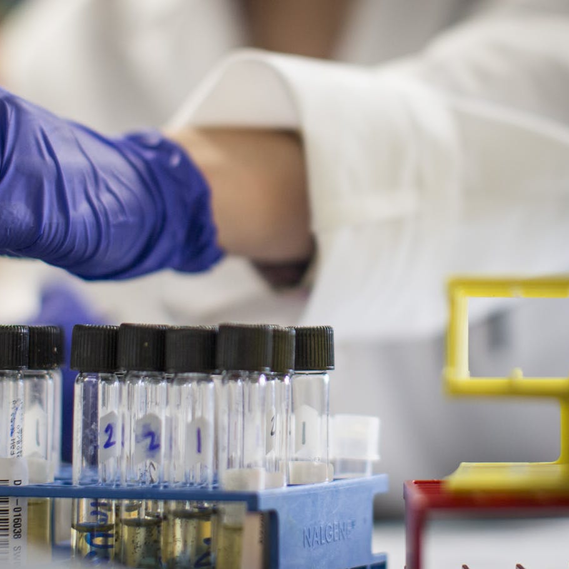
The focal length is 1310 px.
1. What's the range from the camera to the surface at <316, 344>? Round it. Spell it out.
forty-seven centimetres
2. The surface at <412, 192> vs the black screw cap located at <245, 346>, which is nearer the lens?
the black screw cap located at <245, 346>
3. Work out how far the surface at <187, 453> is from the camera's viewpoint. Round it. Spell it out.
forty-six centimetres
4. Where along the depth axis is the surface at <340, 426>, counting from the camera? Round it. Spell it out.
fifty centimetres
